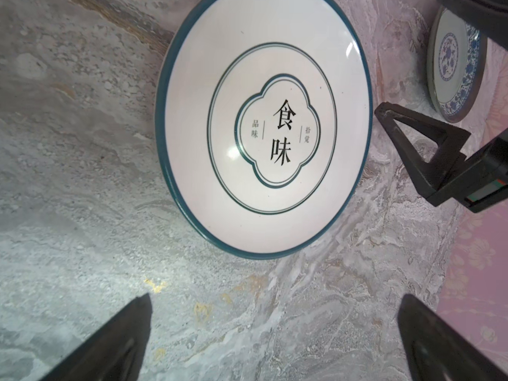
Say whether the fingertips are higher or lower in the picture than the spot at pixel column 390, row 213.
lower
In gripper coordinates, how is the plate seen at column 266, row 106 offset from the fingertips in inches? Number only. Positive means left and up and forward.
(0.1, 1.6, 4.7)
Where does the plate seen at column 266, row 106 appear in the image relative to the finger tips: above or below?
above
